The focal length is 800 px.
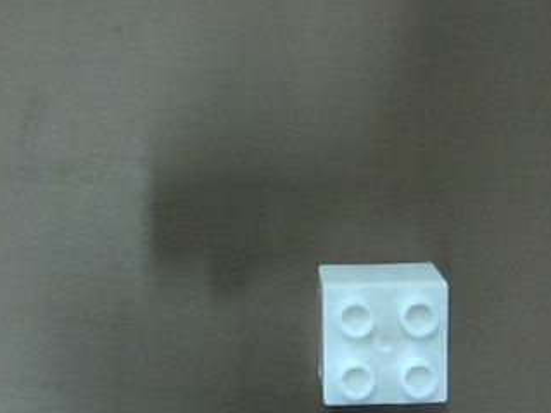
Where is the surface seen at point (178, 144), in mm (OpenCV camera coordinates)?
(-26, -17, 214)

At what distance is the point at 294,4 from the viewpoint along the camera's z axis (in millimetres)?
207

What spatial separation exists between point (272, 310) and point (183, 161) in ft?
0.156

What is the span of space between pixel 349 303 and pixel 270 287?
0.095 feet

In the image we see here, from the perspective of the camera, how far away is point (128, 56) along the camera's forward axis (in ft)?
0.686

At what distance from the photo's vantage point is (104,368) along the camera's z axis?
0.738 feet

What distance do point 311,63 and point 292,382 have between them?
88 millimetres

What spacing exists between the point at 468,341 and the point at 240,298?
0.064 metres

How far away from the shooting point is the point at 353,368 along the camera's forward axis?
0.205 m

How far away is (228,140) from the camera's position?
0.214 metres

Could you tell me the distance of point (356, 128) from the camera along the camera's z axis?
21.3 centimetres

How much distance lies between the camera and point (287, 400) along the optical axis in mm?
228

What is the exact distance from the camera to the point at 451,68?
21.0 centimetres

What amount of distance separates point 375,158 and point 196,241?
2.10 inches

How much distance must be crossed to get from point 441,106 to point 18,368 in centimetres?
13.5

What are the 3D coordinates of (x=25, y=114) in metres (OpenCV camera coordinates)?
(-0.066, -0.024, 0.212)

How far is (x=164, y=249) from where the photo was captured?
219 mm

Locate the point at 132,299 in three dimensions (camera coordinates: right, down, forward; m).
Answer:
(-0.039, 0.025, 0.222)
